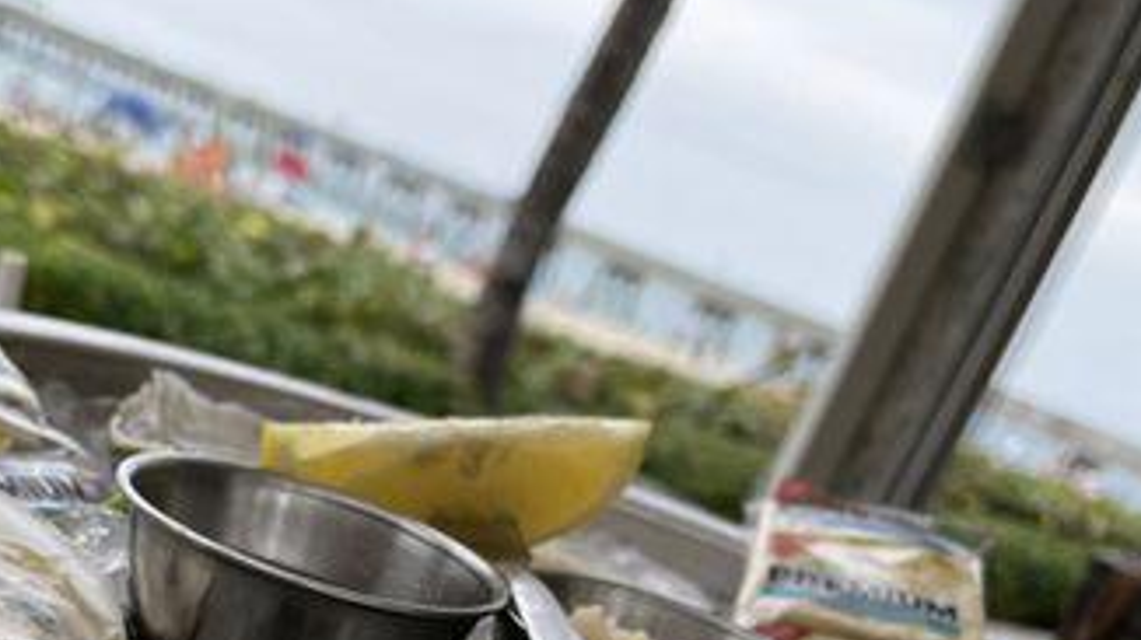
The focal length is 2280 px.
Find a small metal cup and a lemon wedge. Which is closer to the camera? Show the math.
Small metal cup: at (292, 610), depth ≈ 29.4 cm
Lemon wedge: at (470, 470), depth ≈ 38.2 cm
Compare the depths: 29.4 < 38.2
Closer: small metal cup
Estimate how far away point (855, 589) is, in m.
0.438
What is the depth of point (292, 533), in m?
0.341
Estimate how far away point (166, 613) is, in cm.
30.6
